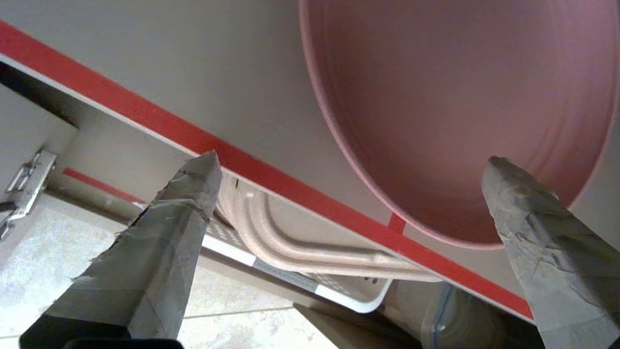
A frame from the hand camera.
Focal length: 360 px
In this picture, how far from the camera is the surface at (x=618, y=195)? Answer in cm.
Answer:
25
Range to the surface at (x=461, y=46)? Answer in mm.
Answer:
195
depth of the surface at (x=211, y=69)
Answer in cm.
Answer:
14
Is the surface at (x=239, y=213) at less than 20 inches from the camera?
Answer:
Yep
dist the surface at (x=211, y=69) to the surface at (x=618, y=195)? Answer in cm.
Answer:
29
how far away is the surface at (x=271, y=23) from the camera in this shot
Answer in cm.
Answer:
15
